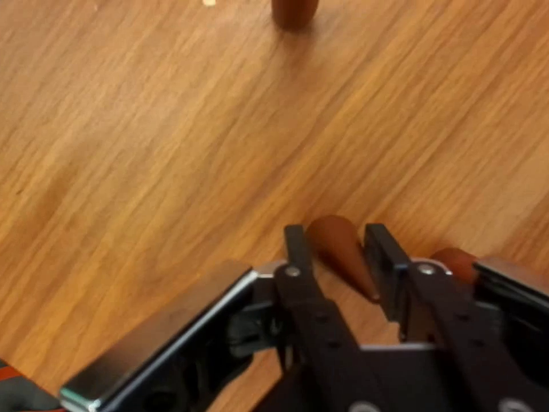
range to pixel (338,181) = 7.0 inches
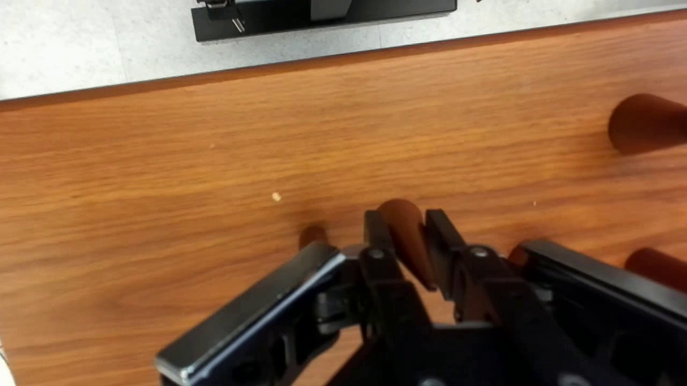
range to pixel (202,291) = 9.5 inches
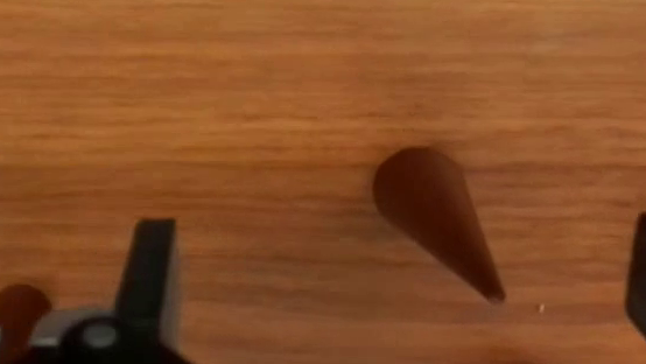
range to pixel (400,316) = 9.1 inches
